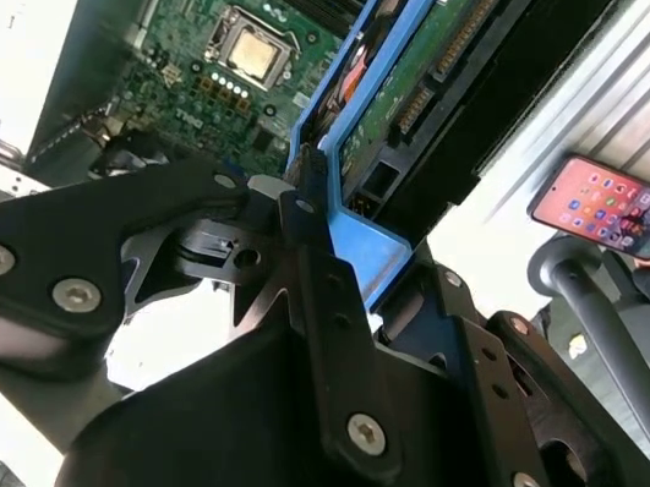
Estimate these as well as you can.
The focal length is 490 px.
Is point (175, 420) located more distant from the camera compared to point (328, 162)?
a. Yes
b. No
b. No
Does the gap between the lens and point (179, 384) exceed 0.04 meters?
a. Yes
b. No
a. Yes
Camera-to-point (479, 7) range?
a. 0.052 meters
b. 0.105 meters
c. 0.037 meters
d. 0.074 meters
b. 0.105 meters
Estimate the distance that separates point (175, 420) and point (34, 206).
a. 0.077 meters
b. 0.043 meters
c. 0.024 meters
b. 0.043 meters
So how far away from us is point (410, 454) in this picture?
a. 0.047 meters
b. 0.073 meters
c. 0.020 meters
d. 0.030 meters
b. 0.073 meters
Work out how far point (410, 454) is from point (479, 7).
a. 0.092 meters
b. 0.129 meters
a. 0.092 meters
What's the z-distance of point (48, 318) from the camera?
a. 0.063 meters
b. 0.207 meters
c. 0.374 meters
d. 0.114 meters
a. 0.063 meters
